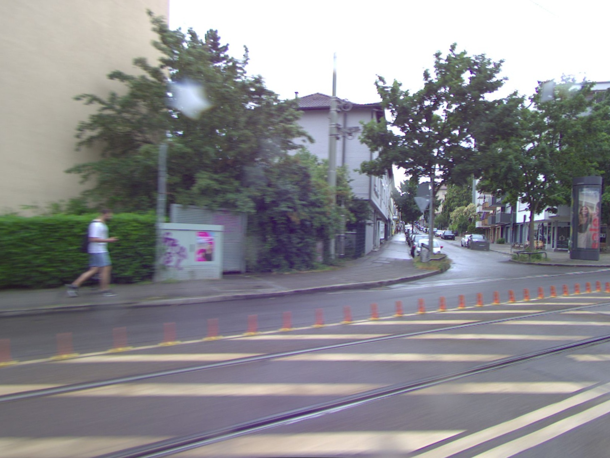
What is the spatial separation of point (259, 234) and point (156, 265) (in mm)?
3948

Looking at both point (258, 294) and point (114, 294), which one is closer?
point (114, 294)

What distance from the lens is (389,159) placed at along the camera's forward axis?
796 inches

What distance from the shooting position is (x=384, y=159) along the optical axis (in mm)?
20062

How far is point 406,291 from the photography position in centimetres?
1018

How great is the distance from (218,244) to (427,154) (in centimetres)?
1297

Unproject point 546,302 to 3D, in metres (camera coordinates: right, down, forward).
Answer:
(5.42, 1.58, 8.43)

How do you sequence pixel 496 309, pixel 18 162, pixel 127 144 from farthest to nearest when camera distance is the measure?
pixel 127 144 > pixel 18 162 > pixel 496 309

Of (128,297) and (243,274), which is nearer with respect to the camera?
(128,297)

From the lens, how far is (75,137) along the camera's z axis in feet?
42.4

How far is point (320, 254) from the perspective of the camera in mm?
16056

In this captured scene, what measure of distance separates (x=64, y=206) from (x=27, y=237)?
447 cm

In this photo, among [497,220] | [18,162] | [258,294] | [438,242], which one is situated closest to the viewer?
[258,294]

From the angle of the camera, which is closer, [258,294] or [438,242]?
[258,294]

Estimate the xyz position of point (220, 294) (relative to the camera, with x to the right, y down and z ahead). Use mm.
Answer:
(-1976, 1484, 8801)

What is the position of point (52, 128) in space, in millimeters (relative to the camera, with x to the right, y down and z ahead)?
(-8244, -3140, 12221)

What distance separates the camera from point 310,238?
1382 cm

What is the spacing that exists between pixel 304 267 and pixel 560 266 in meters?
13.4

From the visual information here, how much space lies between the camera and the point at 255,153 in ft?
44.8

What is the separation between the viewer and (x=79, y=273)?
8164 mm

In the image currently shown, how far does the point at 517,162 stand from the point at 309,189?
16.6 metres

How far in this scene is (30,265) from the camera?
8644 mm

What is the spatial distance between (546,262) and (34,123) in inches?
988
